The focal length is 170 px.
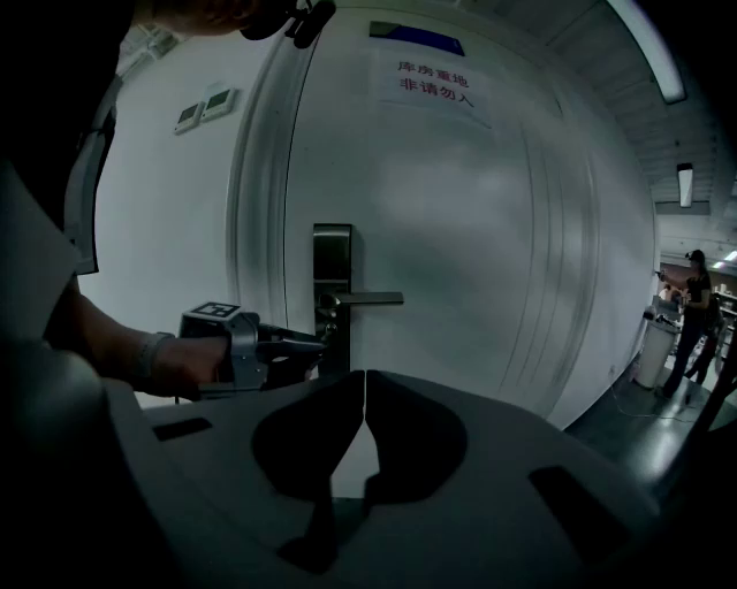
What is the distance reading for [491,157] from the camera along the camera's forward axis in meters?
0.281

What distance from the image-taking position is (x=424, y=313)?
0.336 metres

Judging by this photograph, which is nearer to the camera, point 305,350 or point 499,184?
point 305,350

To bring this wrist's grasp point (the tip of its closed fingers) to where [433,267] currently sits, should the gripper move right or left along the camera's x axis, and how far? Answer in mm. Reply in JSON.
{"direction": "right", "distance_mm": 131}

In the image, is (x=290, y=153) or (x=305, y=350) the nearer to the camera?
(x=305, y=350)

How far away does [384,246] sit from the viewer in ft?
1.021

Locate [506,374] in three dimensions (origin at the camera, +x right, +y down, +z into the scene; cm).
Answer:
(37.3, 22.9, 37.5)

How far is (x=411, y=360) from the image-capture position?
0.353 meters

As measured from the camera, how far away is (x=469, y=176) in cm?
29.0

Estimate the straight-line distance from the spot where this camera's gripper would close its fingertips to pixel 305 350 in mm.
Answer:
147

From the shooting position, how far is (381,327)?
0.337 meters

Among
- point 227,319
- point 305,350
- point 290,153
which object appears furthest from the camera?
point 290,153

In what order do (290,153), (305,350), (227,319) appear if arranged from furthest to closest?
(290,153) → (305,350) → (227,319)

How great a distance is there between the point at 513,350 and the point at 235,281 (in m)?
0.657

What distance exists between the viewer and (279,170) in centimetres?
27.3

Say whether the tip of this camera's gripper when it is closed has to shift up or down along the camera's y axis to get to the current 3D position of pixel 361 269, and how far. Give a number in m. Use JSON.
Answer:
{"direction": "up", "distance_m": 0.091}

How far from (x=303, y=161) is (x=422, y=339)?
426mm

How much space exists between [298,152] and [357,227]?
0.638ft

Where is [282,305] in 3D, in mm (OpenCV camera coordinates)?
(-169, 29, 321)

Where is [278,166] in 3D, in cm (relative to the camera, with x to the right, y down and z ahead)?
(-17.4, -23.9, 27.0)

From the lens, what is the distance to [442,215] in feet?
0.997

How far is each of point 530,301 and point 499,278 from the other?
0.128 metres

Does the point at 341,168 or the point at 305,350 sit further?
the point at 341,168

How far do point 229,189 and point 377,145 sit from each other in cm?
29.7

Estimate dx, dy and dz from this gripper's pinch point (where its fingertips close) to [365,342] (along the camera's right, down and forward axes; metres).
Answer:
(0.000, 0.051, 0.235)

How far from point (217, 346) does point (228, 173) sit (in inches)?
14.03

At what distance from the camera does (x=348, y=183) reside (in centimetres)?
28.9
